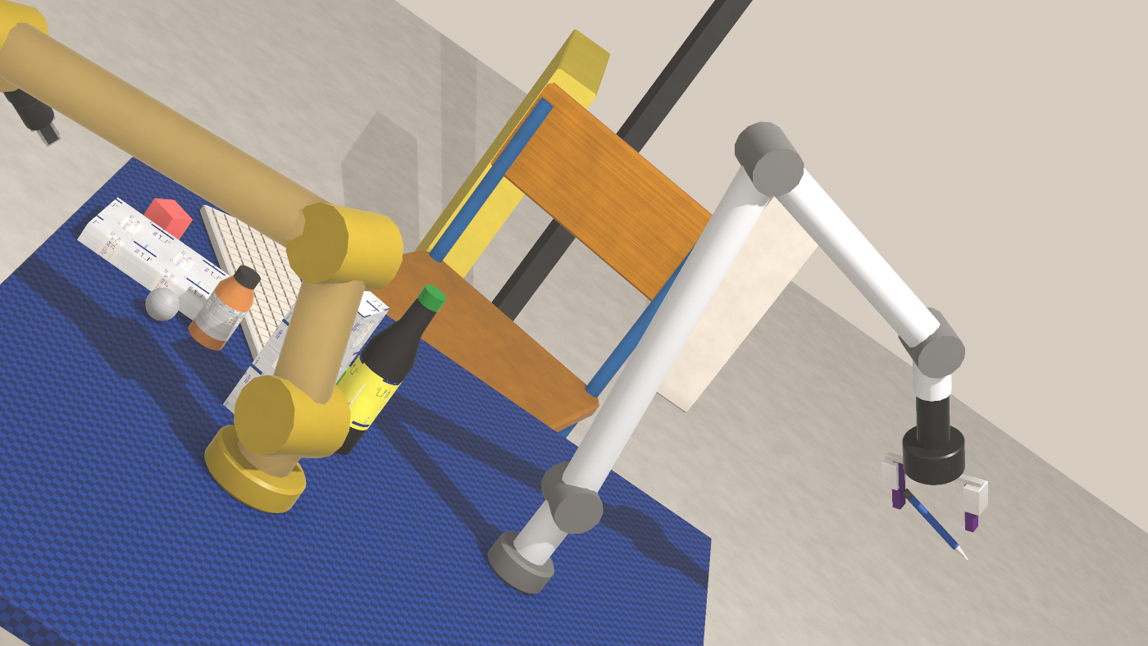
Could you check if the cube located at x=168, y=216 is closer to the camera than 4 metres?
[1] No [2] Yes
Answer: [2] Yes
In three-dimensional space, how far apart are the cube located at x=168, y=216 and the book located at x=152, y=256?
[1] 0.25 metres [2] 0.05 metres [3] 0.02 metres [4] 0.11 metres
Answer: [4] 0.11 metres
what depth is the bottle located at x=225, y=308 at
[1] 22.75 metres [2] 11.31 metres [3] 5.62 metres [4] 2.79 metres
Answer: [4] 2.79 metres
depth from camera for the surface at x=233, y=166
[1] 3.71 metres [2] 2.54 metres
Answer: [2] 2.54 metres
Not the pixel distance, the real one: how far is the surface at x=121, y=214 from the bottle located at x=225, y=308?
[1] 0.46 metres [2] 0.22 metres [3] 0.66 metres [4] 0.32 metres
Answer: [2] 0.22 metres
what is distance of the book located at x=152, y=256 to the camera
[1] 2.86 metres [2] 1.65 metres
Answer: [1] 2.86 metres
